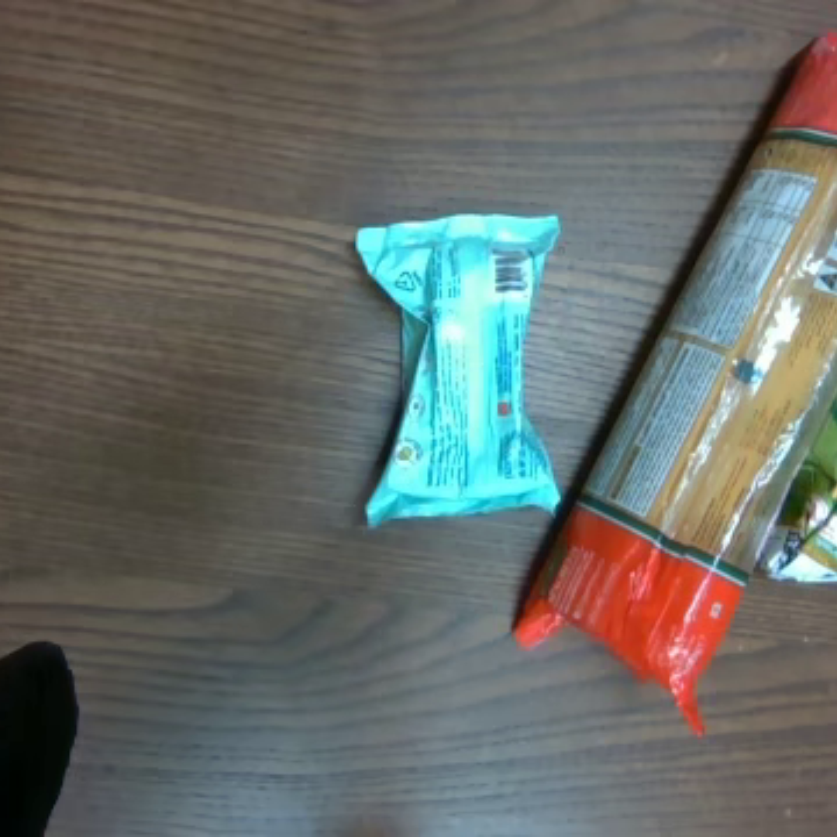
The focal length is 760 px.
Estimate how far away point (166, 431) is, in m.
0.322
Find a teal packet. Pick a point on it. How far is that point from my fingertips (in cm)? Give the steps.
Where the fingertips would meet: pixel (451, 687), depth: about 9.5 cm
Teal packet: pixel (459, 266), depth: about 30.3 cm
Forward = object depth - fingertip depth = 30.3 - 9.5 = 20.8 cm
Right of the fingertips: about 0.1 cm
Down from the fingertips: about -9.5 cm
Total distance = sqrt(forward^2 + right^2 + down^2) = sqrt(20.8^2 + 0.1^2 + (-9.5)^2) = 22.9 cm
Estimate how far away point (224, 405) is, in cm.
32.5
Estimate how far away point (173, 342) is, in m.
0.322
